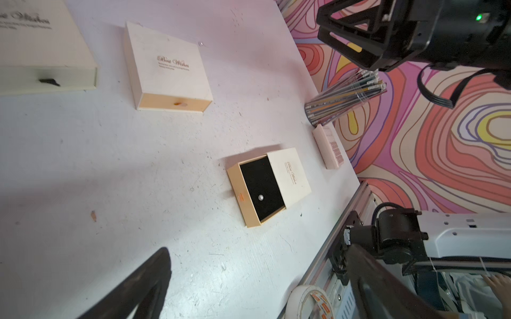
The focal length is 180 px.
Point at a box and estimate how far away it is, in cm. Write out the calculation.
Position in the image: (165, 68)
Opposite edges: (166, 110), (170, 36)
Size in pixels = sqrt((170 - 166)^2 + (110 - 36)^2) = 74 px
Actual size ≈ 9.6 cm
Depth = focal length * actual size / size in pixels = 180 * 9.6 / 74 = 23.4 cm
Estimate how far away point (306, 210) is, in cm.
37.4
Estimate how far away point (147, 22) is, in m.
0.271
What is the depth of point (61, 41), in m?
0.161
